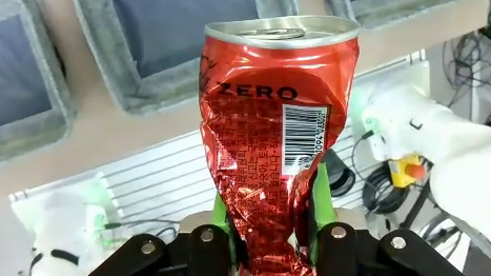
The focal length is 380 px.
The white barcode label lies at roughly 0.11 meters from the camera.
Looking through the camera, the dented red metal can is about 0.12 meters away.
